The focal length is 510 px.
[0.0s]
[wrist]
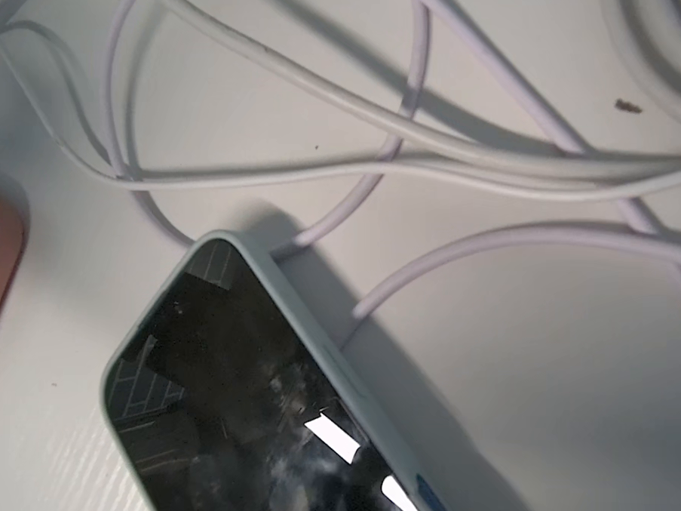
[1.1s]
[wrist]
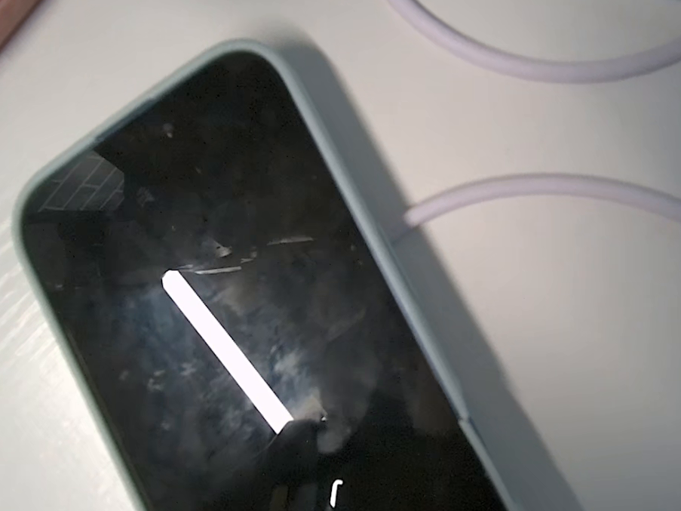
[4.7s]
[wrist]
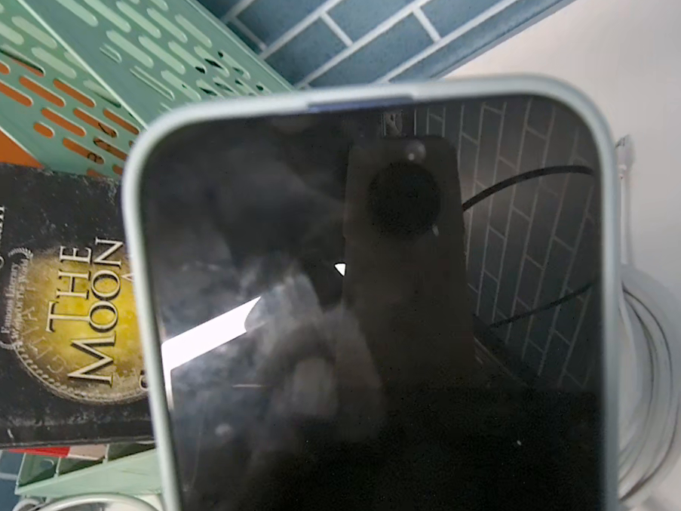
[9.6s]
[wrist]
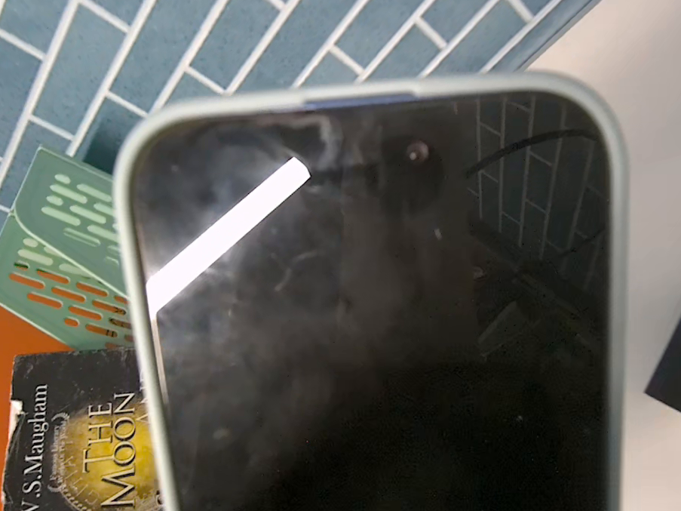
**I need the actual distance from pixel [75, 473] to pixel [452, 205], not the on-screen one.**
about 419 mm

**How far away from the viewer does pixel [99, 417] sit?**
about 417 mm

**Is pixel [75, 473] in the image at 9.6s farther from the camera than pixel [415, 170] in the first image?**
yes

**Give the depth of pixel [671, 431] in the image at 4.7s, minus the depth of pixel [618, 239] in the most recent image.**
148 mm

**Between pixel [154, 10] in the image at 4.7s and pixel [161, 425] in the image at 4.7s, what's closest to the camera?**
pixel [161, 425] in the image at 4.7s

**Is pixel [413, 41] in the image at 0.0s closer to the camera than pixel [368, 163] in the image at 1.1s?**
no

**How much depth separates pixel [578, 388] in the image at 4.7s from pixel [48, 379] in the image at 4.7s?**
about 228 mm

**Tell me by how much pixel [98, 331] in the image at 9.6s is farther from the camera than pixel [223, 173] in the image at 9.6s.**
about 395 mm

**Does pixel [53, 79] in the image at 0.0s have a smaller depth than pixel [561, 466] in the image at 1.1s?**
no

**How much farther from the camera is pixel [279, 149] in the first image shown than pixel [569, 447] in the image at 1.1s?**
60 mm

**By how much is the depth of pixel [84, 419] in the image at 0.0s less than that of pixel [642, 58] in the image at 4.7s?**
127 mm

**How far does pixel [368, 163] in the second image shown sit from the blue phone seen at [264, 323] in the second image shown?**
about 42 mm

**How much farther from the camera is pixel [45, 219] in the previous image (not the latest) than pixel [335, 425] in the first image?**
196 mm

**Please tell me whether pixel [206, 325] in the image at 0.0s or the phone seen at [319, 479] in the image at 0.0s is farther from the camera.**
pixel [206, 325] in the image at 0.0s

